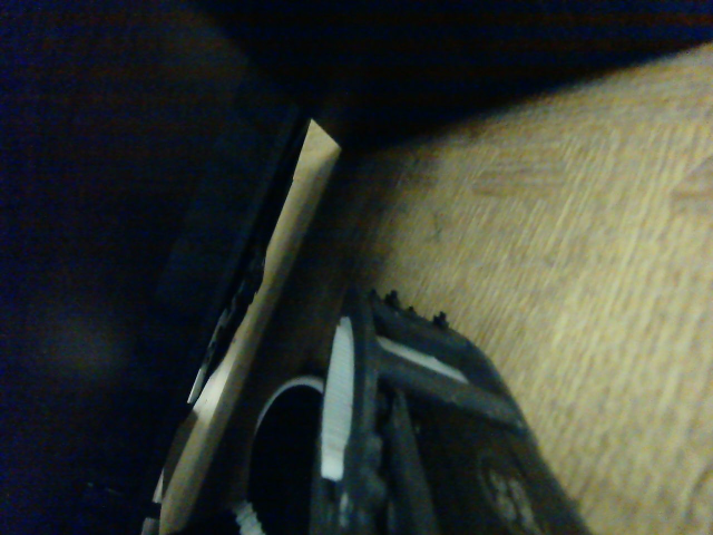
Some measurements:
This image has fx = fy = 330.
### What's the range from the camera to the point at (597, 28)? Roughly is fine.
8 centimetres.

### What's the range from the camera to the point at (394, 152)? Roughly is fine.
17 centimetres.

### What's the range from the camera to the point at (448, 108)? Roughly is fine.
13 centimetres.

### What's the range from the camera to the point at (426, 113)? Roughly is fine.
15 centimetres.

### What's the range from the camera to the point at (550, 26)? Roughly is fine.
8 centimetres.

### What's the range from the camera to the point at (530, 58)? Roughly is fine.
9 centimetres.

